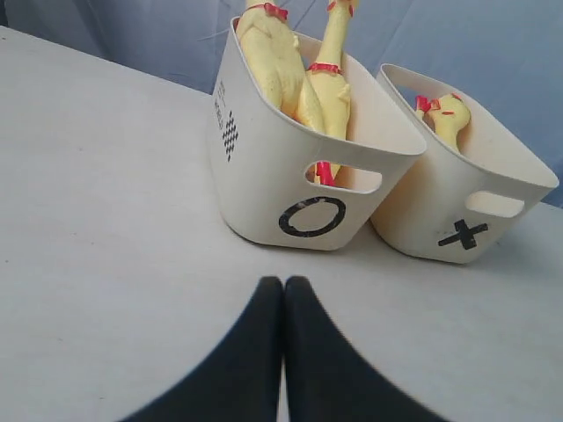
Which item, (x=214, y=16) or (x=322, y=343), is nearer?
(x=322, y=343)

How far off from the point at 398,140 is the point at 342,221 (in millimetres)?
104

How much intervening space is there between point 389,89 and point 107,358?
1.368ft

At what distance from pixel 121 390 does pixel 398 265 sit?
1.072ft

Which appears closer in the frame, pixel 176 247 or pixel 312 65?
pixel 176 247

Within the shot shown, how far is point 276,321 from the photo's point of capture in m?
0.092

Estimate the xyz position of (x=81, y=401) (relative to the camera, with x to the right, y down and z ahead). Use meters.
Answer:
(-0.121, 0.128, 0.267)

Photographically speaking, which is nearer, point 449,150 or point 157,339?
point 157,339

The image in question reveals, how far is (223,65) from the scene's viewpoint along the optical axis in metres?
0.488

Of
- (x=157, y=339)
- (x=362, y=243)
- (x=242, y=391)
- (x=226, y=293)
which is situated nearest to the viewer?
(x=242, y=391)

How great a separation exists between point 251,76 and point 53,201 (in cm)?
20.1

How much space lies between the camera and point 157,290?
1.143 feet

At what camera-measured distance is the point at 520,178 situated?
539 millimetres

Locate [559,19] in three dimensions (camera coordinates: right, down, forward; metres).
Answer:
(0.470, -0.289, 0.734)

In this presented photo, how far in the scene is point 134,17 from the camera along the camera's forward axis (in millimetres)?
752

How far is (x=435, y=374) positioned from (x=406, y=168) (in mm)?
188

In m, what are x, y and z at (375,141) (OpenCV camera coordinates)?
(0.105, -0.054, 0.477)

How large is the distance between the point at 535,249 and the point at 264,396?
728 mm

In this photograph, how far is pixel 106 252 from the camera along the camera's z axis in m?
0.357

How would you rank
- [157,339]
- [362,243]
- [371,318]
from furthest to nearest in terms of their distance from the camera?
[362,243] → [371,318] → [157,339]

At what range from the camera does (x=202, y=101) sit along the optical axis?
2.026ft

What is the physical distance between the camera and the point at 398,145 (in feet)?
1.444

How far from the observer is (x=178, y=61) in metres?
0.785
